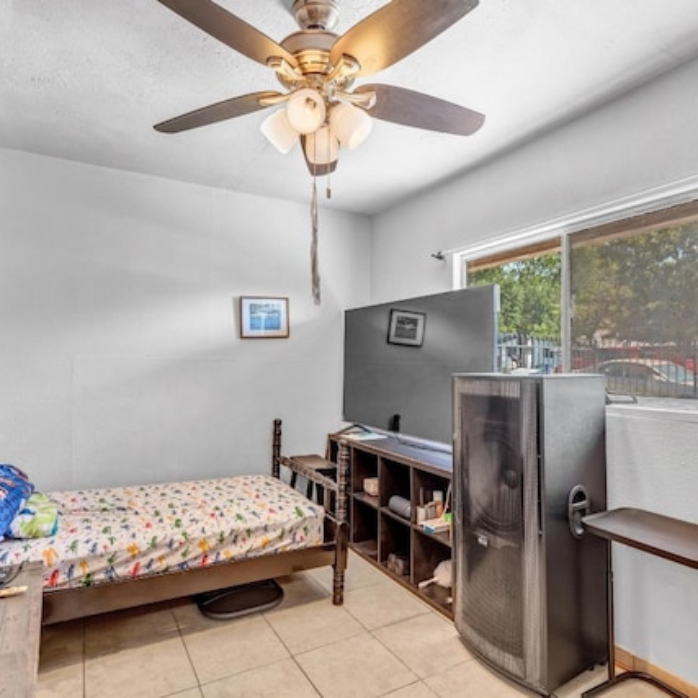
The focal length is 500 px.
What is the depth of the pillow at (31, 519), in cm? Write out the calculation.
Edges: (11, 521), (59, 521)
Physical size ≈ 20.9 cm
Size in the image = 59 - 11 = 48 px
Depth = focal length · physical size / size in the image = 500 · 20.9 / 48 = 217.7 cm
